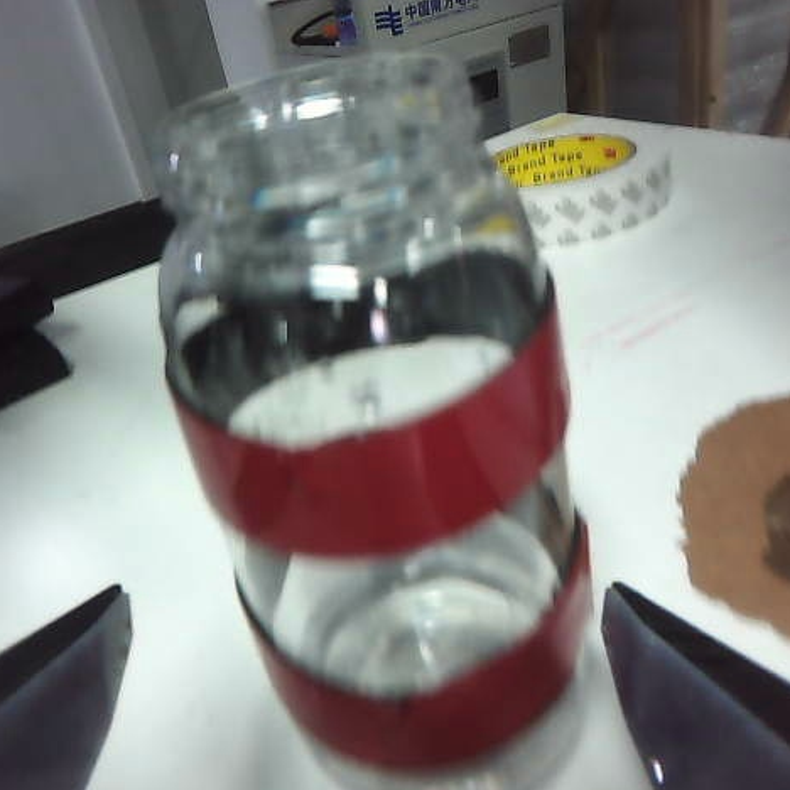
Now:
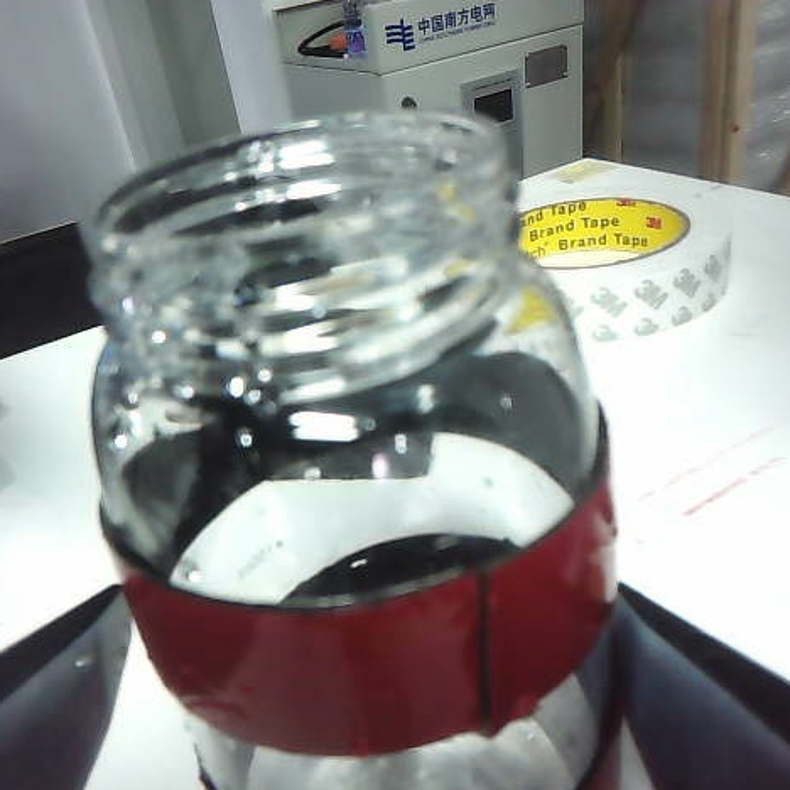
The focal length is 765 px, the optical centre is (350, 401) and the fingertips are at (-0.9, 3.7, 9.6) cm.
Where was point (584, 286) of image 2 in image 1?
[549, 196]
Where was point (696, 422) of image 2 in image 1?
[636, 290]
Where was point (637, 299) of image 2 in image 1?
[592, 207]
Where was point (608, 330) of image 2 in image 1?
[570, 233]
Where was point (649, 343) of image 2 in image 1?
[603, 242]
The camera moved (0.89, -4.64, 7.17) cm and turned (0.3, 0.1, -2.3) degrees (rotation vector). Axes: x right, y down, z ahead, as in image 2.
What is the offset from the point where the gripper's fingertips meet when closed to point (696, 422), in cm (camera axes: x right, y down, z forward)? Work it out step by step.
In image 1: (636, 290)
Lens distortion: small
Corrected for the turn = (636, 290) rotated by (-0.3, -0.1, 2.3) degrees = (638, 306)
Shift in y = 306 − 422 = -116 px
Pixels from centre = 306 − 401 = -95 px
Depth = (focal length × move down − pixels from centre × move ahead) / shift = (765 × (-4.64) − (-95) × 7.17) / (-116) = (-3549.6 − (-681.15)) / (-116) = -2868.45 / (-116) = 24.7 cm
Right of the camera = (x − centre x) × depth / focal length = (696 − 350) × 24.7 / 765 = 11.2 cm
Down from the camera = (y − centre y) × depth / focal length = (422 − 401) × 24.7 / 765 = 0.7 cm
From the fingertips = (right, down, depth) − fingertips = (11.2, 0.7, 24.7) − (-0.9, 3.7, 9.6) = (12.1, -3.0, 15.1) cm
Would the fingertips close on that exact spot? no
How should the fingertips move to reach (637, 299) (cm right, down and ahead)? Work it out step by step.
In image 1: (592, 207)
Lens distortion: small
Corrected for the turn = (592, 207) rotated by (-0.3, -0.1, 2.3) degrees = (598, 221)
Shift in y = 221 − 299 = -78 px
Pixels from centre = 221 − 401 = -180 px
Depth = (focal length × move down − pixels from centre × move ahead) / shift = (765 × (-4.64) − (-180) × 7.17) / (-78) = (-3549.6 − (-1290.6)) / (-78) = -2259 / (-78) = 29.0 cm
Right of the camera = (x − centre x) × depth / focal length = (637 − 350) × 29.0 / 765 = 10.9 cm
Down from the camera = (y − centre y) × depth / focal length = (299 − 401) × 29.0 / 765 = -3.9 cm
From the fingertips = (right, down, depth) − fingertips = (10.9, -3.9, 29.0) − (-0.9, 3.7, 9.6) = (11.8, -7.6, 19.4) cm
Would the fingertips close on that exact spot? no
